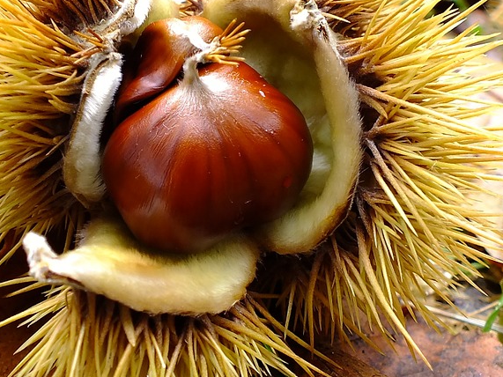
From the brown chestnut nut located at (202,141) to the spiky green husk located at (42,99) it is 2.4 cm.
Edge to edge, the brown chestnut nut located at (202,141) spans 3.0 cm.
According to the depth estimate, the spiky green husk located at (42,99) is 11.7 cm from the camera.
